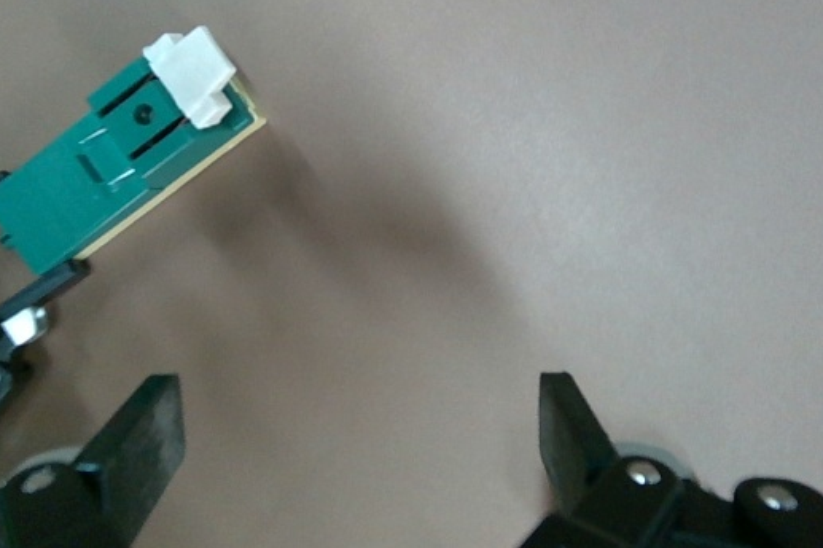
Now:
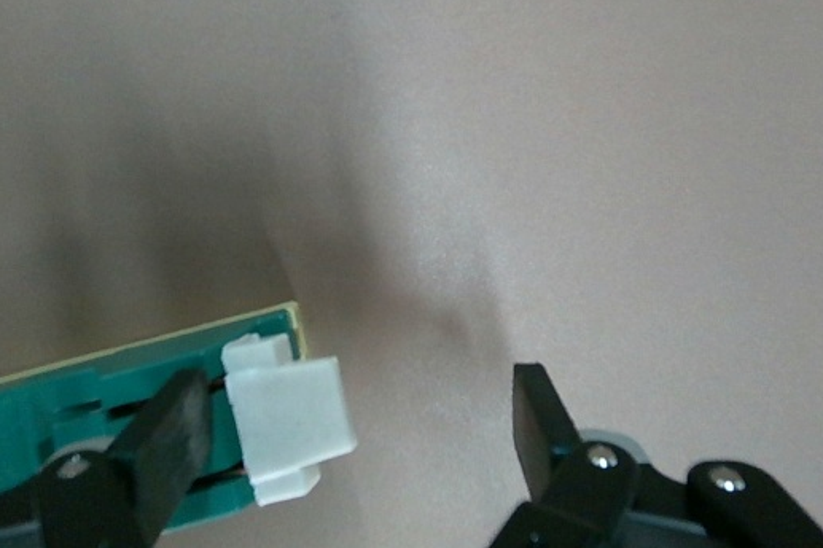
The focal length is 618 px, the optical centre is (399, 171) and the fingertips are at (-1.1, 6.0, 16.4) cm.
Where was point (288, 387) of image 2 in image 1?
[185, 52]
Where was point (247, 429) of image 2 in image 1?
[171, 85]
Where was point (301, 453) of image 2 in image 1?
[204, 85]
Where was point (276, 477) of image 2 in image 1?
[197, 105]
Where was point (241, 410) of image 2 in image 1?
[165, 78]
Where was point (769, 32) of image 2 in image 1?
out of view
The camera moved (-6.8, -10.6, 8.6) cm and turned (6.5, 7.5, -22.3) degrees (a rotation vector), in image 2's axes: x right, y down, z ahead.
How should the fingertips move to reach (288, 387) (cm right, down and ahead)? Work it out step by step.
Same point in image 1: (185, 52)
Lens distortion: small
Corrected for the turn = (185, 52) rotated by (-6.5, -7.5, 22.3) degrees = (149, 28)
Shift in y = 28 - 387 = -359 px
Pixels from centre = 28 - 171 = -143 px
Depth = (focal length · move down - pixels from centre · move ahead) / shift = (618 · (-10.6) - (-143) · 8.6) / (-359) = (-6550.8 - (-1229.8)) / (-359) = -5321 / (-359) = 14.8 cm
Right of the camera = (x - centre x) · depth / focal length = (288 - 399) · 14.8 / 618 = -2.7 cm
Down from the camera = (y - centre y) · depth / focal length = (387 - 171) · 14.8 / 618 = 5.2 cm
Offset = (right, down, depth) - fingertips = (-2.7, 5.2, 14.8) - (-1.1, 6.0, 16.4) = (-1.6, -0.8, -1.6) cm
Between the fingers? yes
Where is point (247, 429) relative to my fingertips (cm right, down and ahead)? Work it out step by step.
Same point in image 1: (171, 85)
Lens distortion: small
Corrected for the turn = (171, 85) rotated by (-6.5, -7.5, 22.3) degrees = (120, 53)
Shift in y = 53 - 429 = -376 px
Pixels from centre = 53 - 171 = -118 px
Depth = (focal length · move down - pixels from centre · move ahead) / shift = (618 · (-10.6) - (-118) · 8.6) / (-376) = (-6550.8 - (-1014.8)) / (-376) = -5536 / (-376) = 14.7 cm
Right of the camera = (x - centre x) · depth / focal length = (247 - 399) · 14.7 / 618 = -3.6 cm
Down from the camera = (y - centre y) · depth / focal length = (429 - 171) · 14.7 / 618 = 6.1 cm
Offset = (right, down, depth) - fingertips = (-3.6, 6.1, 14.7) - (-1.1, 6.0, 16.4) = (-2.5, 0.1, -1.7) cm
Between the fingers? maybe
